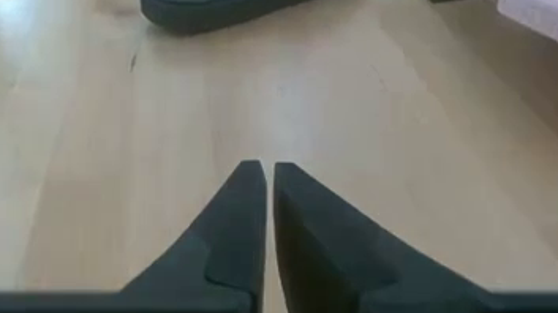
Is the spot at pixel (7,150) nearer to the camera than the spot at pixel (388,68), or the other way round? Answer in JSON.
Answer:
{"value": "spot at pixel (7,150)"}
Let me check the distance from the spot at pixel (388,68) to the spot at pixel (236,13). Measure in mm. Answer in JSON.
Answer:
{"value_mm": 132}
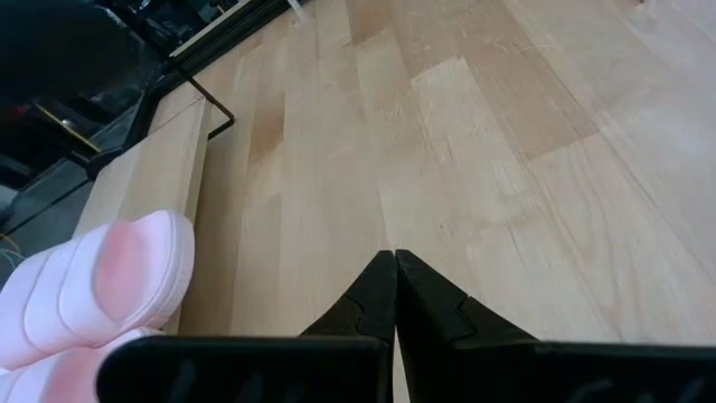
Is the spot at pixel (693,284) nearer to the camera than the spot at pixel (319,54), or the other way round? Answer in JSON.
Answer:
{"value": "spot at pixel (693,284)"}
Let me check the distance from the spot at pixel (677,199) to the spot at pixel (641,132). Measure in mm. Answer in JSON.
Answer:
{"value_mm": 44}
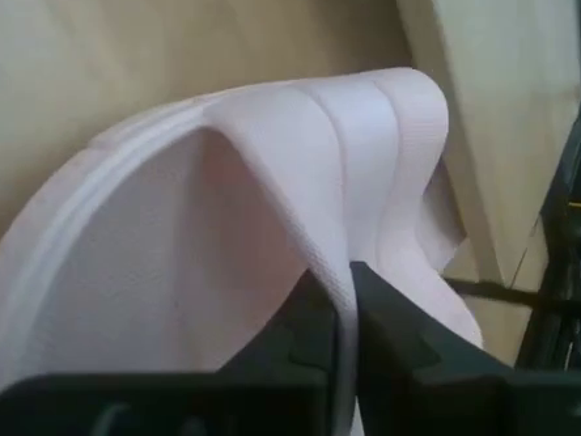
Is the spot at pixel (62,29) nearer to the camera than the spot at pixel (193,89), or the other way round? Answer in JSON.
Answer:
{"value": "spot at pixel (62,29)"}
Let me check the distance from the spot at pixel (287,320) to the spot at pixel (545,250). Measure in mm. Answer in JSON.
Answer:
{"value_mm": 413}
